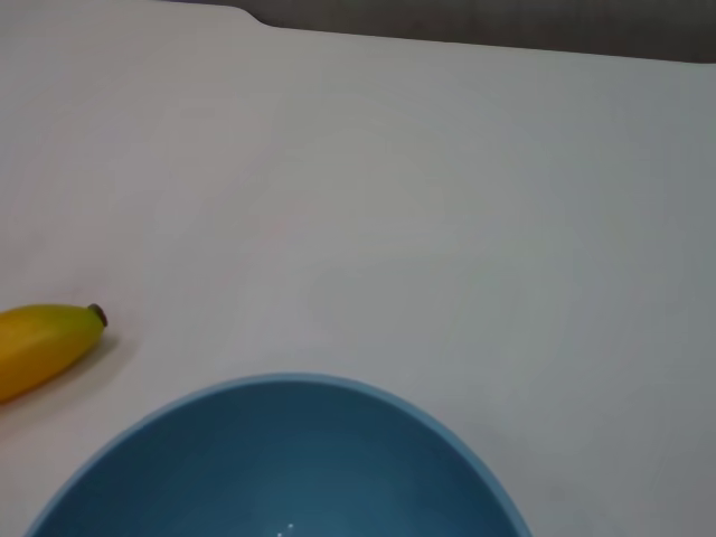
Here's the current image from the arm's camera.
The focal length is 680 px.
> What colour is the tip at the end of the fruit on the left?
Dark brown or black
> Checking: how far is the point at column 604, row 82 from the bowl at column 281, row 471?
12.3 inches
> How far away from the viewer does the point at column 546, row 365 sit?
11.7 inches
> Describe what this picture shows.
A blue bowl-like object and part of a yellow, banana-like fruit rest on a plain pale surface with a dark strip along the top edge.
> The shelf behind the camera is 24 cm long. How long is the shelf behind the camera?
The shelf behind the camera is 24 cm long.
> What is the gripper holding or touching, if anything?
Nothing that can be seen
> Depth to the point at column 100, row 226, please.
16.3 inches
> Has the bowl at column 281, row 471 got more than 20 inches of space between it and the camera?
no
